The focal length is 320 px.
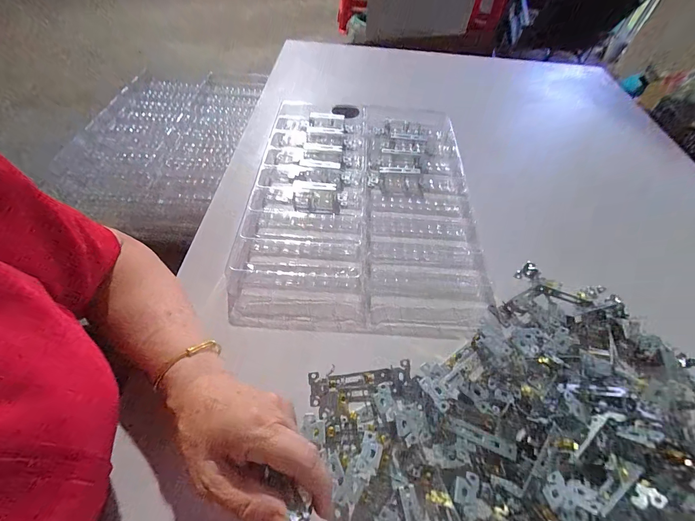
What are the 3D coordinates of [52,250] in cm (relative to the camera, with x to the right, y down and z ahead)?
(-23.9, -0.8, 25.9)

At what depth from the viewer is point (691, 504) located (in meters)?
0.243

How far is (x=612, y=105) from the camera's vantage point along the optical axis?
0.874m

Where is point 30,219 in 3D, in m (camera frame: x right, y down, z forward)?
(-0.242, -0.031, 0.243)

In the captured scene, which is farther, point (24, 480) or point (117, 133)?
point (117, 133)

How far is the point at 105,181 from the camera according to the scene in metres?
0.655

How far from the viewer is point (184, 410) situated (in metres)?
0.253

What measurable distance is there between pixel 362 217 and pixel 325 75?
2.520 feet

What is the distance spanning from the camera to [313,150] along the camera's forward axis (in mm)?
582

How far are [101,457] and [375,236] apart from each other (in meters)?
0.378

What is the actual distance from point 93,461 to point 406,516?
0.235 meters

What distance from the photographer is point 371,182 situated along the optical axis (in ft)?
1.799

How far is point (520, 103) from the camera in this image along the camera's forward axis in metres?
0.994

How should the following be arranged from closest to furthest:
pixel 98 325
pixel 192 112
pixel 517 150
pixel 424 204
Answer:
pixel 98 325 < pixel 424 204 < pixel 192 112 < pixel 517 150

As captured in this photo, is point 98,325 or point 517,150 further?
point 517,150

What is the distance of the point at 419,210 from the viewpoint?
512mm

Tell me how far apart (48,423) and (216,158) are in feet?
1.932

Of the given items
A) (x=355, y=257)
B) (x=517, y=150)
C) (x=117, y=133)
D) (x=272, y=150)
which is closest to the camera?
(x=355, y=257)

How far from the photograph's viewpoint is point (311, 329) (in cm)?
38.2

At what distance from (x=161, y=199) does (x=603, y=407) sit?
753 mm

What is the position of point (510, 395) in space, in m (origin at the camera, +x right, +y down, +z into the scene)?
(0.167, 0.139, 0.323)

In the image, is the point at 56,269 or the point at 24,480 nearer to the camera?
the point at 24,480

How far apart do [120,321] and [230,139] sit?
21.53 inches
